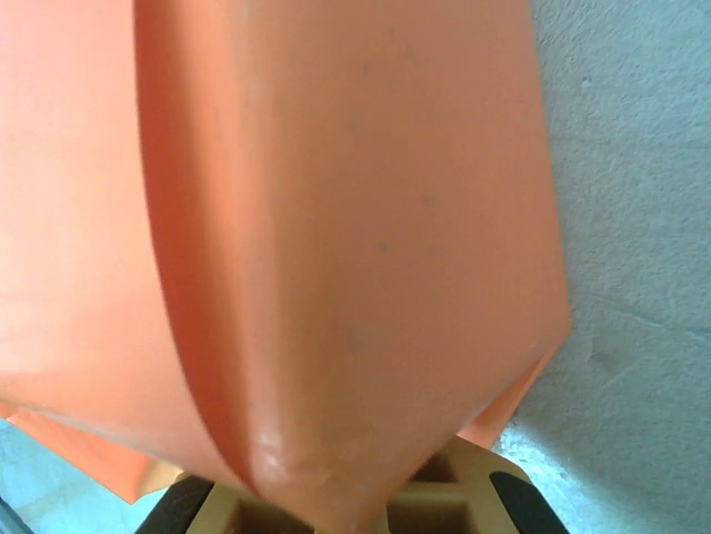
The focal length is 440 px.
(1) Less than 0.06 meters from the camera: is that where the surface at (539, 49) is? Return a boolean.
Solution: false
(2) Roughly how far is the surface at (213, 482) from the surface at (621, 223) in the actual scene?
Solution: I get 0.080 meters.
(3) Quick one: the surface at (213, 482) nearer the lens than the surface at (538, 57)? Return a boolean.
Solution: true
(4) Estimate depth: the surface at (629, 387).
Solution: I'd estimate 0.081 meters.
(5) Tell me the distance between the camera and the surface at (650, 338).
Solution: It's about 0.078 meters away.
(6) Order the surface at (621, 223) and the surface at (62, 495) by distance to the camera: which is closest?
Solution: That would be the surface at (621, 223).
